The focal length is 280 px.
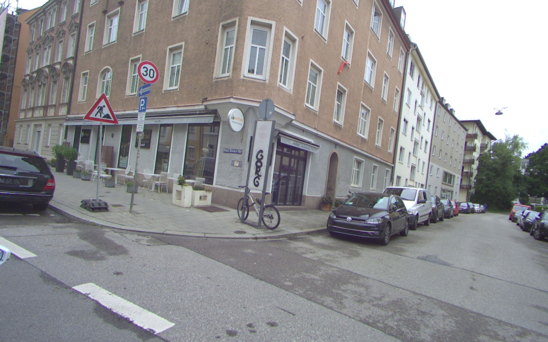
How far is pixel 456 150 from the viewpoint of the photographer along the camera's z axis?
49.1 m

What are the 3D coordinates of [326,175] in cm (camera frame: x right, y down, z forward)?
(277, -15, 1533)

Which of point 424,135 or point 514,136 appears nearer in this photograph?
point 424,135

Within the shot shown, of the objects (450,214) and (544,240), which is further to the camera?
(450,214)

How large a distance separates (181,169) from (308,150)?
5.83 meters

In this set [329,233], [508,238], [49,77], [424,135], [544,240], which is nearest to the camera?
[329,233]

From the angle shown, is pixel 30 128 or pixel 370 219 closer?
pixel 370 219

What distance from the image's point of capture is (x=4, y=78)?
1323 inches

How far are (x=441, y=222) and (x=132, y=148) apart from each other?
1893 cm

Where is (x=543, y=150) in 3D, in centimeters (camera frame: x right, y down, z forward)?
(7566, -774, 7930)

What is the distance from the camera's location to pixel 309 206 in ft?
46.5

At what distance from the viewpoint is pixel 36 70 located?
27616mm

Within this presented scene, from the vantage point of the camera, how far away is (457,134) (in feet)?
161

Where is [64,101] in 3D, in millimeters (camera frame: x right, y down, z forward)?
(-16641, -5884, 22220)

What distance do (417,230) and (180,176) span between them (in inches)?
409

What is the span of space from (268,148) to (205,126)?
5739 millimetres

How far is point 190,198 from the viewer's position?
955cm

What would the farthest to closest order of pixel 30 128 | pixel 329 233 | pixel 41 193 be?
pixel 30 128 → pixel 329 233 → pixel 41 193

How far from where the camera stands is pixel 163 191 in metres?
13.1

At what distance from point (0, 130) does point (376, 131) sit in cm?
3929

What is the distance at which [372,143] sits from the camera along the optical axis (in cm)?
2060

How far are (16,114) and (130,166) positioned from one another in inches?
1120

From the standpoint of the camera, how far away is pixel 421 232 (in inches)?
458
